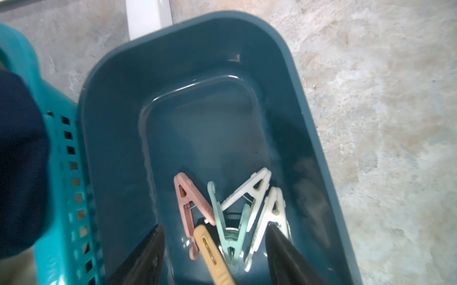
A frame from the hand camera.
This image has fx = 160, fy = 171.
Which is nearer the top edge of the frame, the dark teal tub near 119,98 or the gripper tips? the dark teal tub near 119,98
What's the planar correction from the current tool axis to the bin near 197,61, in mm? 22 left and 84 up
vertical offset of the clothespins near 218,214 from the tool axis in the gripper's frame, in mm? 39 down
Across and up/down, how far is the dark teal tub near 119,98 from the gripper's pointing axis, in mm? 96 left and 54 up
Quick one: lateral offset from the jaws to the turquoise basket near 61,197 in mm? 89 left
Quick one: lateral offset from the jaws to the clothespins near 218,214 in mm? 1 left
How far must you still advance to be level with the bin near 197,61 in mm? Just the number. 113
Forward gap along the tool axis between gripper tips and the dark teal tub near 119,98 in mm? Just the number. 91
